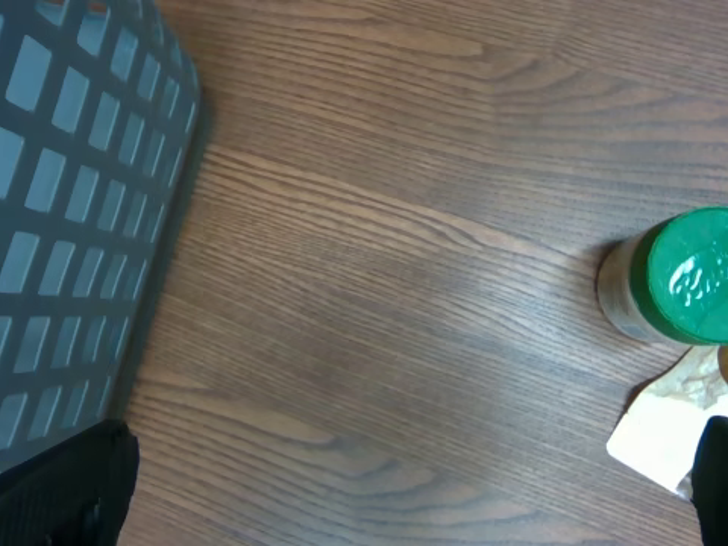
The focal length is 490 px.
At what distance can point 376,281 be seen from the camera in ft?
1.081

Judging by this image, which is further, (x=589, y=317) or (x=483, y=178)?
(x=483, y=178)

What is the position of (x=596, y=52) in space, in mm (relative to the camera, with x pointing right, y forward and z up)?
(158, 322, 150)

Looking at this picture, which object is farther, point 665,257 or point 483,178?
point 483,178

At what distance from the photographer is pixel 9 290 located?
8.27 inches

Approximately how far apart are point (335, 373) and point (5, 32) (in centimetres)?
23.6

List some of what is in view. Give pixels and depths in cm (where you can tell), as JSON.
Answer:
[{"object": "grey mesh basket", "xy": [18, 229]}, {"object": "green-lidded jar", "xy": [716, 278], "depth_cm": 21.5}]

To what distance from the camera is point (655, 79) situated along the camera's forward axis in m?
0.313

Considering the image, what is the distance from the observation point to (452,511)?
0.995ft

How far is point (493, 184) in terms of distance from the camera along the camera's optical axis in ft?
1.061

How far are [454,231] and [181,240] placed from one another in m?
0.192

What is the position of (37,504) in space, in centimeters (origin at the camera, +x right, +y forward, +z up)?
(-4.6, 7.2, -3.3)

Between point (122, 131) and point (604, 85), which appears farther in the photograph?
point (604, 85)

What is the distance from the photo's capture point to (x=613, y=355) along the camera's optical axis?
297 millimetres

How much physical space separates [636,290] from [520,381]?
0.102 metres

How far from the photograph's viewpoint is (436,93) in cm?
33.9

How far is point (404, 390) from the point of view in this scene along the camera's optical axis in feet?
1.043

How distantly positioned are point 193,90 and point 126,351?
6.75 inches
